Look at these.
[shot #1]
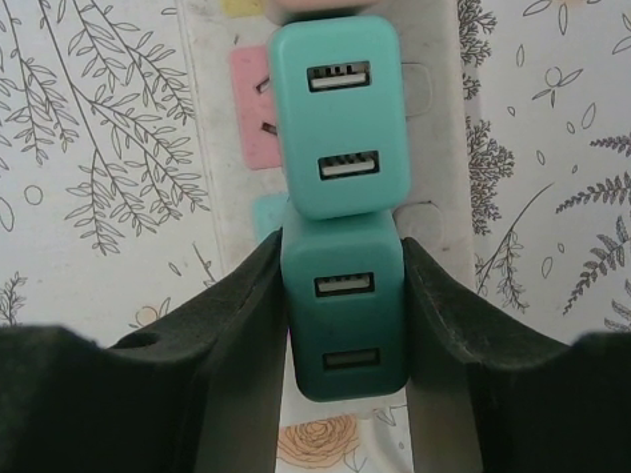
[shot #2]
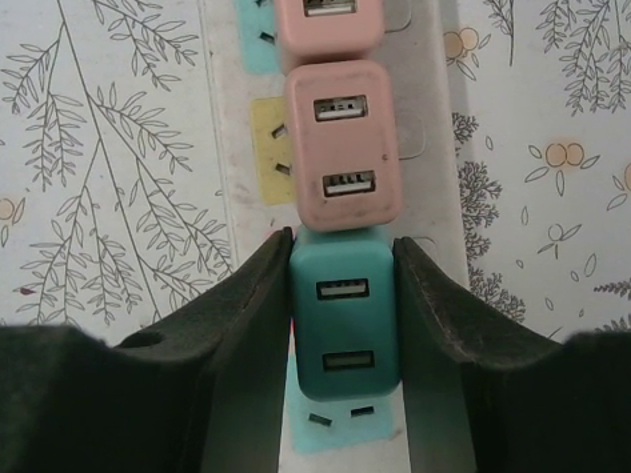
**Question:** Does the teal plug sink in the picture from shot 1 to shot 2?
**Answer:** yes

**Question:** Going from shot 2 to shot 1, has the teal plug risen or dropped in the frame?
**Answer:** risen

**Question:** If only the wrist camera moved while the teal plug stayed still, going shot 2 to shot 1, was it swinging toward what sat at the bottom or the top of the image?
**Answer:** the bottom

